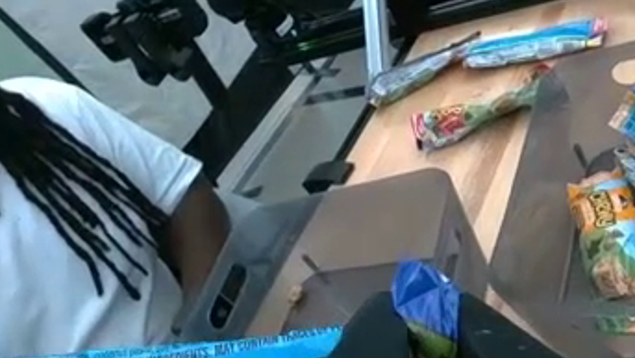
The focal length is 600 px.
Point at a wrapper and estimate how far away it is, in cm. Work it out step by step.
Position in the image: (578, 34)
Opposite edges: (465, 61), (605, 29)
Size in the image = sqrt((605 - 465)**2 + (61 - 29)**2) = 144 px
Physical size ~ 13.2 cm
Depth = focal length * physical size / size in the image = 600 * 13.2 / 144 = 55.0 cm
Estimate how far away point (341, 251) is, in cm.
48.9
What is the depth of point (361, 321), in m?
0.091
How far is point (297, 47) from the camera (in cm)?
85.5
